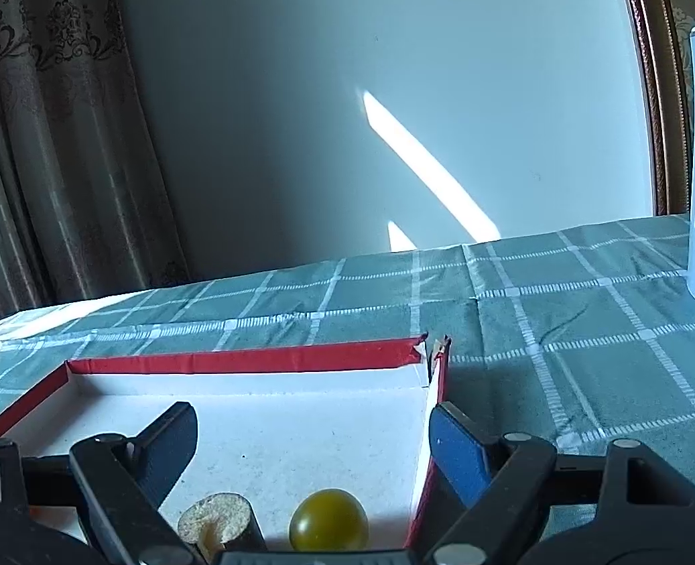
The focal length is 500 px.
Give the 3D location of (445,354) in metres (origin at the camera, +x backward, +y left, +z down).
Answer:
(-0.296, -0.059, 0.043)

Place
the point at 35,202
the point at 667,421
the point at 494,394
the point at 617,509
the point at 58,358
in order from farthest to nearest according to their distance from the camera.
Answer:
the point at 35,202 → the point at 58,358 → the point at 494,394 → the point at 667,421 → the point at 617,509

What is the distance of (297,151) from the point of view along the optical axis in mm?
1165

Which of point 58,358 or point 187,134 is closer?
point 58,358

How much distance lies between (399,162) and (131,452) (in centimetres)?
104.2

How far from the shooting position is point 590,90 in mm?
849

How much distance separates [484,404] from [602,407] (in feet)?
0.244

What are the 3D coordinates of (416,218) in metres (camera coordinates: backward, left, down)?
(-1.113, -0.155, -0.144)

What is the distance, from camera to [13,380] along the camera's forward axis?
1.478ft

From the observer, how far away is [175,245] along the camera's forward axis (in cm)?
137.6

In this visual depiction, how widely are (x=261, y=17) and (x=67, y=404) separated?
1.010 m

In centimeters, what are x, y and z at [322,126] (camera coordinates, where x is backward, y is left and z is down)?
(-111.7, 5.4, -35.9)

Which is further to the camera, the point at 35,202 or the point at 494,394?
the point at 35,202

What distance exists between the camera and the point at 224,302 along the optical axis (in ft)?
1.839

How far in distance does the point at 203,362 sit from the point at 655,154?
82.5 cm

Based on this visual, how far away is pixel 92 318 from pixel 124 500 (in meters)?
0.619

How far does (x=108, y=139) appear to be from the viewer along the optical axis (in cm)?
117.6

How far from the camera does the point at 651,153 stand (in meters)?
0.766

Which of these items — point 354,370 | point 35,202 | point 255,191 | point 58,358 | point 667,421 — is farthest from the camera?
point 255,191

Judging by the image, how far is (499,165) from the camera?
3.253ft

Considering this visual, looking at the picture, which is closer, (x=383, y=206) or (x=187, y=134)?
(x=383, y=206)

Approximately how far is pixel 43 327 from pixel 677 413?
0.725 metres

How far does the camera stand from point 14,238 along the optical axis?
90.2 centimetres
